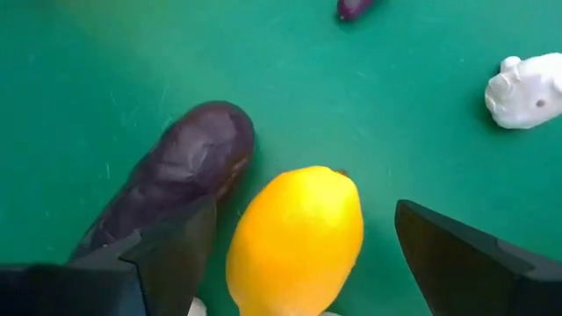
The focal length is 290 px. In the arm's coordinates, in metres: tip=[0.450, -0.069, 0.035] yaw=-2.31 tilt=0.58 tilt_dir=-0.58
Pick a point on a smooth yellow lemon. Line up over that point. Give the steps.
Smooth yellow lemon: pixel (294, 237)
Where the gripper would land: (310, 207)
Offset right in the picture: about -0.005 m
Offset up in the picture: about -0.010 m
Picture right, in the arm's axes = (cos(yaw), sin(yaw)) = (cos(-2.31), sin(-2.31)) = (-0.674, -0.739)
Picture up, in the arm's axes = (-sin(yaw), cos(yaw)) = (0.739, -0.674)
Move = offset right * picture right + offset up * picture up = -0.005 * (-0.674, -0.739) + (-0.010) * (0.739, -0.674) = (-0.004, 0.010) m
Goal = tip + move = (0.450, -0.069) + (-0.004, 0.010) = (0.446, -0.059) m
Length of the move = sqrt((-0.004)^2 + 0.010^2) = 0.011 m
Lined up before moving (within 0.02 m)? 0.011 < 0.02, so yes
